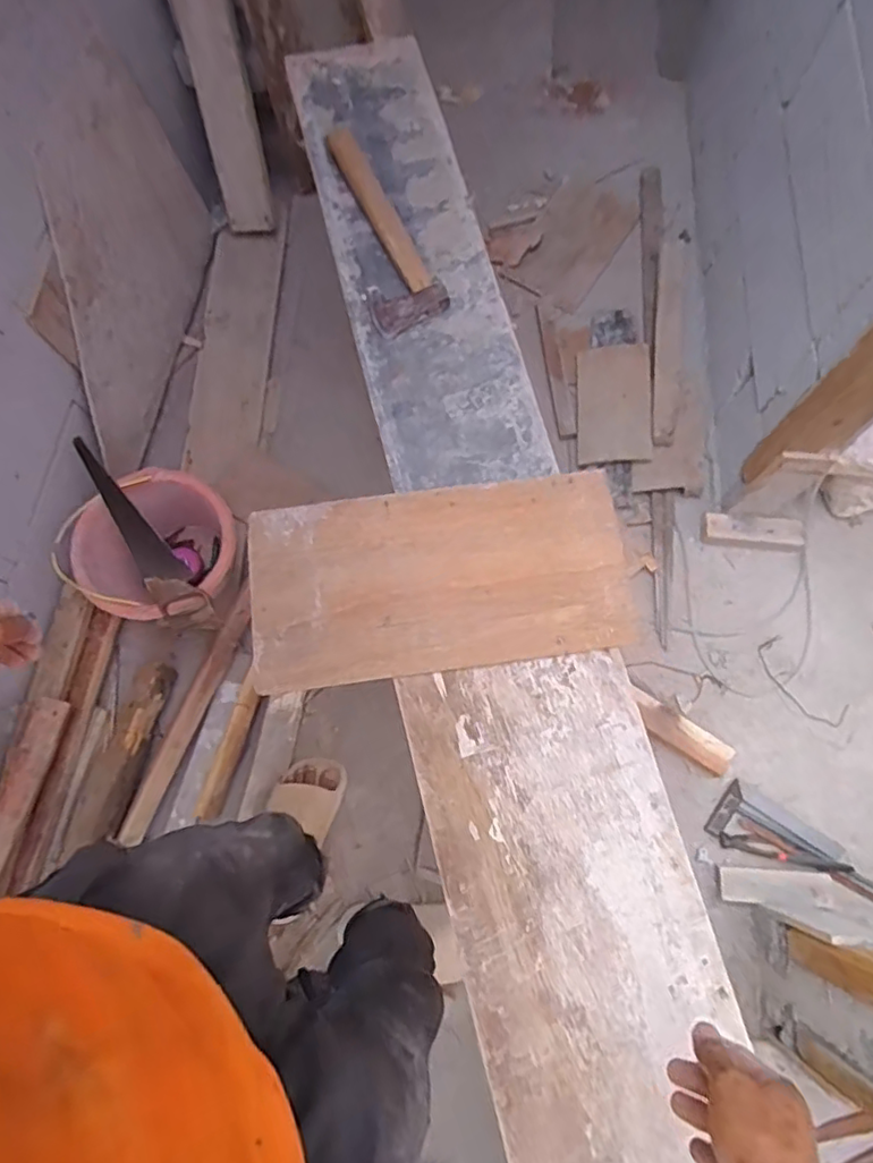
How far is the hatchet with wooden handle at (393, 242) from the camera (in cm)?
87.7
